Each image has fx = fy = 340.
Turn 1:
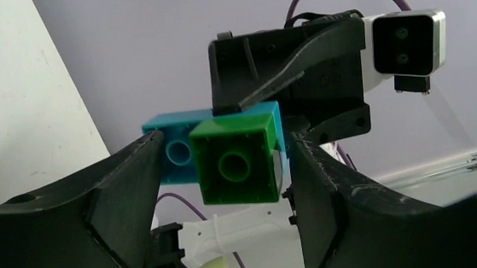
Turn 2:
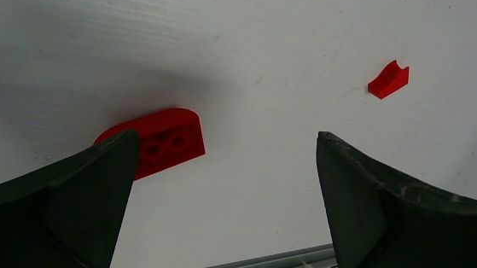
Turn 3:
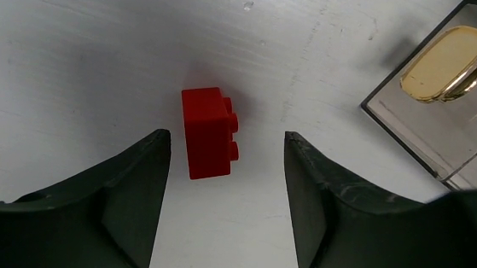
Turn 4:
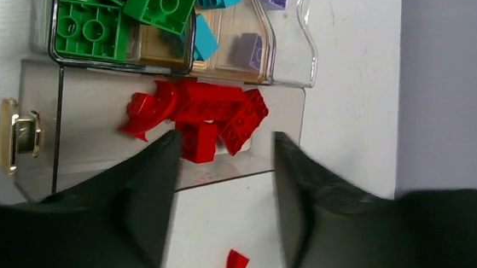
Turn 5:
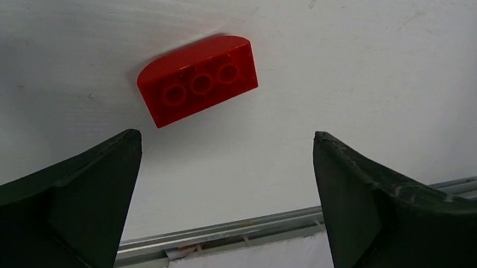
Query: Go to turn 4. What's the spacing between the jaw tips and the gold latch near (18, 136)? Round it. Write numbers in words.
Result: eleven centimetres
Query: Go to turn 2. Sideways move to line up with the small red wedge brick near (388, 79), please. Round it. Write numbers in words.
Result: right: fourteen centimetres
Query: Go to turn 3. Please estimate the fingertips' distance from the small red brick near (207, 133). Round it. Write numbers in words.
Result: one centimetre
